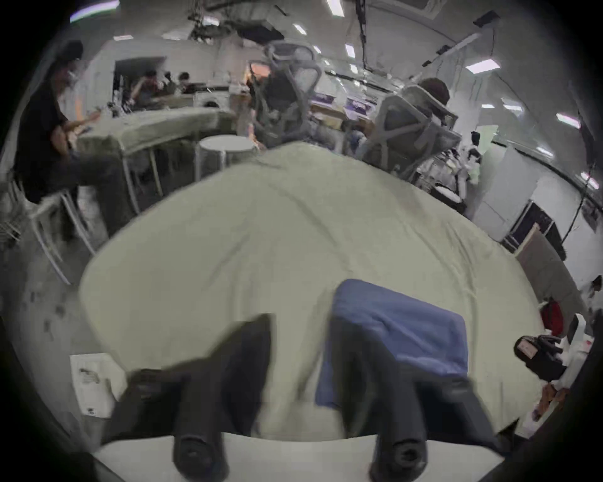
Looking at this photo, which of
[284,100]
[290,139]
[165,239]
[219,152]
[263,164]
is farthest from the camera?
[290,139]

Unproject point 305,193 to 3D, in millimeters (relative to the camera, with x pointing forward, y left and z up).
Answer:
(451, -10, 124)

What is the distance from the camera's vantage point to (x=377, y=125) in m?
0.790

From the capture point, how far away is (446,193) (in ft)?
7.421

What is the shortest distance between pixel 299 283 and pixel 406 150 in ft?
3.424

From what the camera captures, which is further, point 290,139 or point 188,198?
point 290,139

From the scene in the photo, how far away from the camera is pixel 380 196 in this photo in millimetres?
578

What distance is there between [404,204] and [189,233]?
2.204 feet

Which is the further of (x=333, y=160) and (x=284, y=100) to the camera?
(x=284, y=100)

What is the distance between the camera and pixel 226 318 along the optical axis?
0.602 feet

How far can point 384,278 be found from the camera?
0.290m

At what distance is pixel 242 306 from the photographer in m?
0.200

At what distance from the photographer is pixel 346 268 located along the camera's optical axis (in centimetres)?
28.8

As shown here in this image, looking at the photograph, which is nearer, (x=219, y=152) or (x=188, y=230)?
(x=188, y=230)

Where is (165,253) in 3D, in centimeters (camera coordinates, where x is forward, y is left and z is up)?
(22.4, 20.9, -1.8)

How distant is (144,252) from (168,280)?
0.080 m

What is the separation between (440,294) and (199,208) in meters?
0.523

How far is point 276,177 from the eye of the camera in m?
0.489

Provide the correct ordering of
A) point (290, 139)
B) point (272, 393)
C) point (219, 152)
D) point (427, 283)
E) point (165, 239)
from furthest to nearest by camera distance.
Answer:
1. point (290, 139)
2. point (219, 152)
3. point (427, 283)
4. point (165, 239)
5. point (272, 393)

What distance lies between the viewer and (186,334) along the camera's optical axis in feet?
0.507

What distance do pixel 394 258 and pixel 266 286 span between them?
0.865 feet

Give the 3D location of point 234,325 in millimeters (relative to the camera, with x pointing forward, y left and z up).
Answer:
(179, 76, -96)

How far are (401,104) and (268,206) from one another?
825 millimetres
